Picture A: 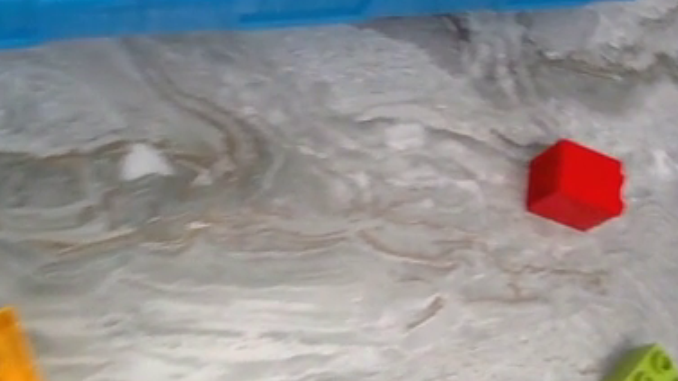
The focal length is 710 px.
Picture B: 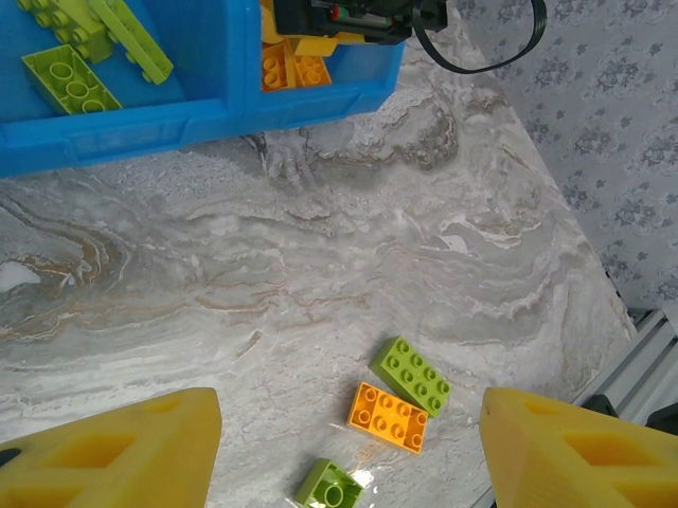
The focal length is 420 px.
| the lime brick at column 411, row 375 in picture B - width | 3.5 cm |
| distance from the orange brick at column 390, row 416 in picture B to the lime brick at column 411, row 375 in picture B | 3.6 cm |
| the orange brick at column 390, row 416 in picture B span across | 3.1 cm |
